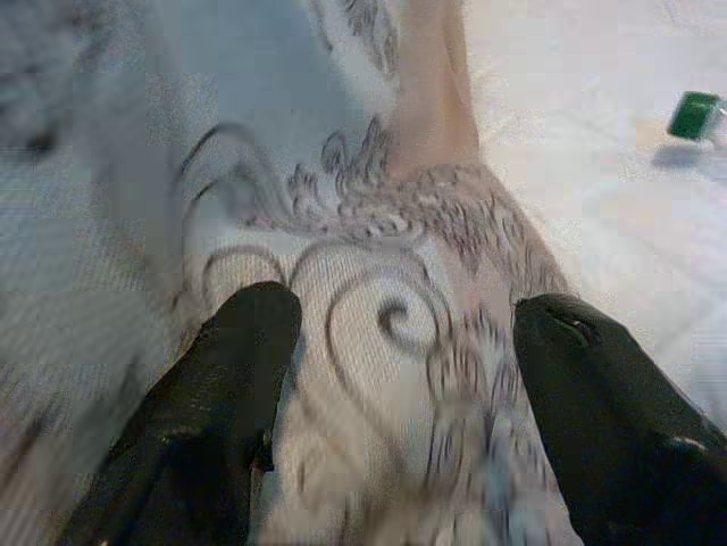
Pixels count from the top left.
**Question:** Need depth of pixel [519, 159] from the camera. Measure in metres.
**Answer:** Measured from the camera, pixel [519, 159] is 0.38 meters away.

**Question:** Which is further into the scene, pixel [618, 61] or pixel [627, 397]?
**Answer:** Comparing pixel [627, 397] and pixel [618, 61], the more distant object is pixel [618, 61].

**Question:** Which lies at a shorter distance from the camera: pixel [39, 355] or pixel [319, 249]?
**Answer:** Comparing how far pixel [39, 355] and pixel [319, 249] are from the camera, the nearer is pixel [39, 355].

